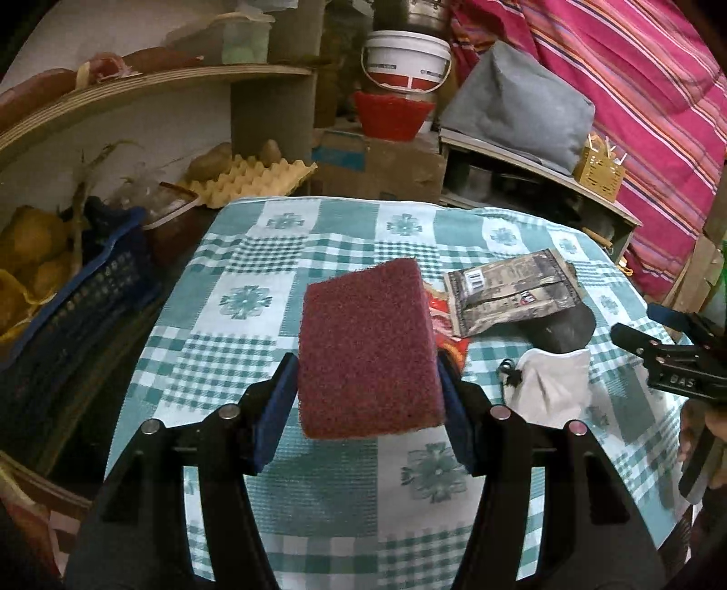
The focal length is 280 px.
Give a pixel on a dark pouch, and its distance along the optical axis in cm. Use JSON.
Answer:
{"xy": [564, 327], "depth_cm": 19.5}

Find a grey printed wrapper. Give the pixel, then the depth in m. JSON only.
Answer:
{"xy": [508, 290], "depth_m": 0.228}

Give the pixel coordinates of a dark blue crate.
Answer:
(77, 309)

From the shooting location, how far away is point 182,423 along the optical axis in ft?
0.483

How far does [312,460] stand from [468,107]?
1028 millimetres

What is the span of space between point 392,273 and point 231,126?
816 millimetres

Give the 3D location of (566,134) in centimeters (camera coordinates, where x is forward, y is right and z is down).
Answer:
(59.9, 63.2, -48.2)

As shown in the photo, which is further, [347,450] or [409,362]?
[347,450]

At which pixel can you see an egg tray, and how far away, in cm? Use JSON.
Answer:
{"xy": [255, 174], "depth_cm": 60.1}

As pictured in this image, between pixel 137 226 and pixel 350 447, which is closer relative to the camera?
pixel 350 447

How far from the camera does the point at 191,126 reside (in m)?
0.515

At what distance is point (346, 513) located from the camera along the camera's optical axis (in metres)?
0.123

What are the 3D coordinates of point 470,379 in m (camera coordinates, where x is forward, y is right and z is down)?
(0.203, 0.084, 0.072)

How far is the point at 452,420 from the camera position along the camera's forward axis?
3.18 inches

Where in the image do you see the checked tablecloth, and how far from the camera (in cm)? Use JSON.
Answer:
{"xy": [255, 272], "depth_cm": 27.3}

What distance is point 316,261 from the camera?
294 millimetres

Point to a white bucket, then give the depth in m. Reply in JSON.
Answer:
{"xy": [406, 59], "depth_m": 0.666}

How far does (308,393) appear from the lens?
0.335 feet

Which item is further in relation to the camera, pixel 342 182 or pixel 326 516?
pixel 342 182

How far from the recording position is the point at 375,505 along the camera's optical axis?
129 millimetres

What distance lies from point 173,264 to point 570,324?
52.3 cm

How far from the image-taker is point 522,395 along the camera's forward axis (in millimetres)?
172

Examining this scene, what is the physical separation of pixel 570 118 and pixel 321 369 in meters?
0.977
